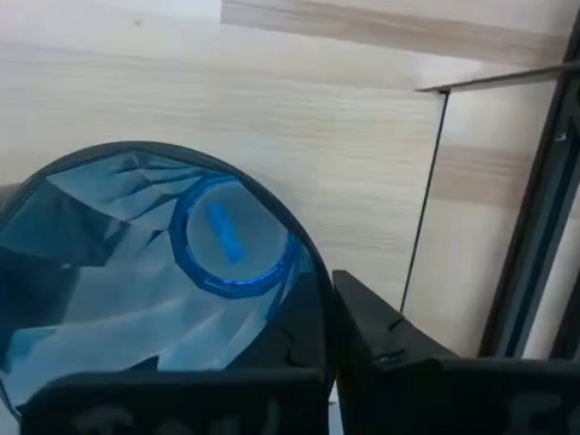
shallower of the spot at pixel (497, 190) and the spot at pixel (410, 238)	spot at pixel (410, 238)
how much farther the spot at pixel (457, 319) is than the spot at pixel (404, 50) (centimetres)	4.7
the spot at pixel (133, 44) depth value (centimetres)	24.2
the spot at pixel (280, 346) camera depth (centimetres)	6.4
